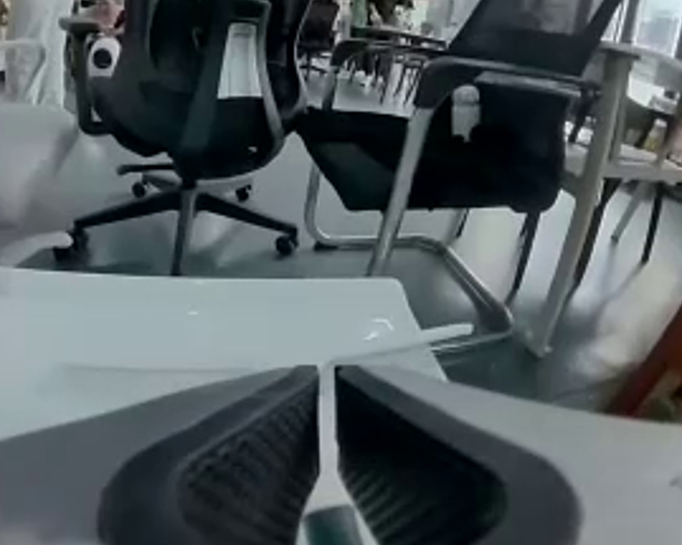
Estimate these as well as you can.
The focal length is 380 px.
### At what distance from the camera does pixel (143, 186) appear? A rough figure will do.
about 121 cm

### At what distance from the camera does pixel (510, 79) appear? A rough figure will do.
about 49 cm

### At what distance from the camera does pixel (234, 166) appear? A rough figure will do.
about 80 cm

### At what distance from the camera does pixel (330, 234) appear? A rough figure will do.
about 125 cm

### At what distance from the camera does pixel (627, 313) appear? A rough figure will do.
about 116 cm

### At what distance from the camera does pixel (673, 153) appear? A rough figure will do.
about 117 cm

